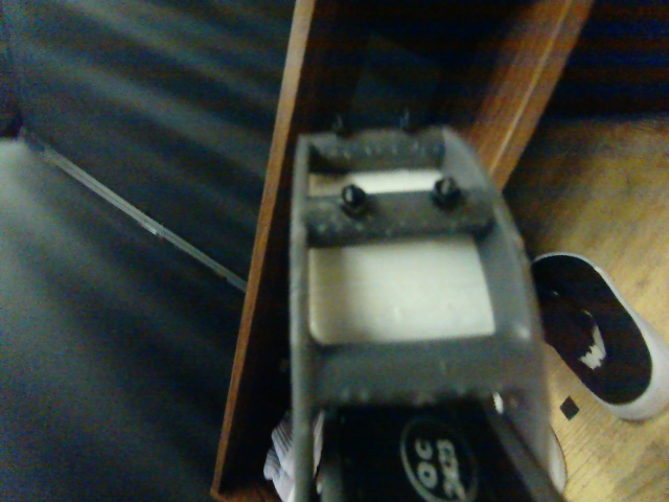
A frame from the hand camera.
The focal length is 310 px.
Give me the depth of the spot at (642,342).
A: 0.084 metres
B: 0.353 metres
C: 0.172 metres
C: 0.172 metres
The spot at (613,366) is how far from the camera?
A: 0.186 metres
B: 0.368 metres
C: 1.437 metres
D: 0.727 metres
A: 0.186 metres
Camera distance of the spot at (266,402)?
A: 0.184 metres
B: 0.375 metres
B: 0.375 metres
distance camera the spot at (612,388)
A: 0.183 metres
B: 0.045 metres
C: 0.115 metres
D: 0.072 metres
A: 0.183 metres
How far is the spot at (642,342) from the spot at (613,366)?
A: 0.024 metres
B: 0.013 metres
A: 0.024 metres
